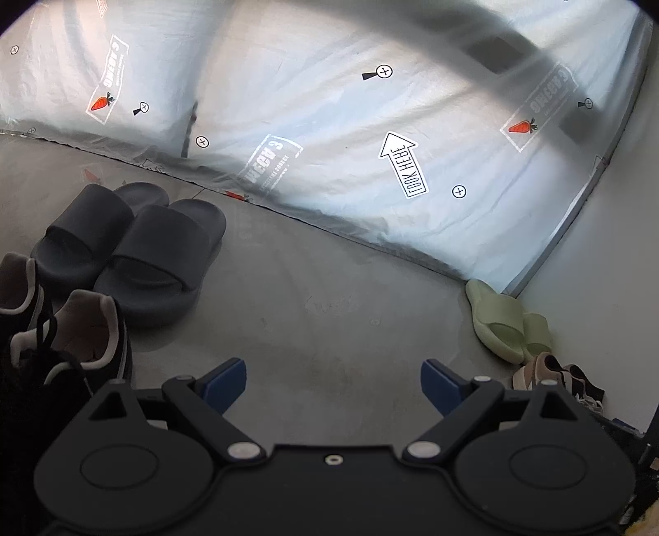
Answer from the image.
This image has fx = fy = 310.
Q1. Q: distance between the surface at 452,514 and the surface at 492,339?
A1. Around 52.9 cm.

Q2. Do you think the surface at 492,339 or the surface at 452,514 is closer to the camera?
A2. The surface at 452,514 is the nearer one.

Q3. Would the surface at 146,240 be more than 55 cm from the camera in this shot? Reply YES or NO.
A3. NO

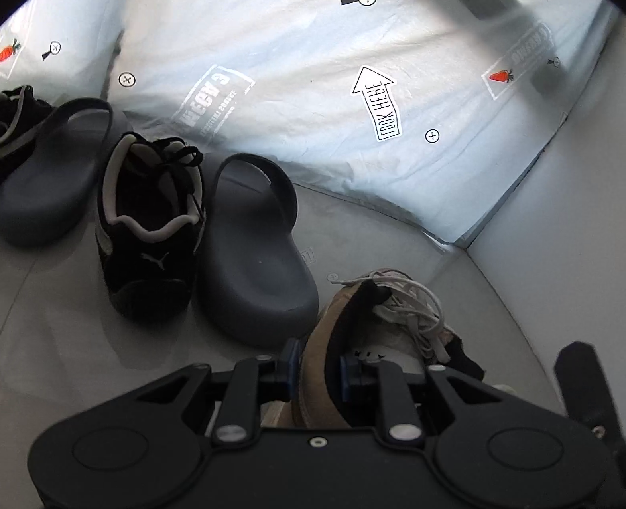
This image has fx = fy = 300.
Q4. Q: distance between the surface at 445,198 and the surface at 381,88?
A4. Around 29.1 cm.

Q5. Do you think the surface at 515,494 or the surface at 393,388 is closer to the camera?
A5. The surface at 515,494 is the nearer one.

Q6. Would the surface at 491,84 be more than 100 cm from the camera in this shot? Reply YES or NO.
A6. NO

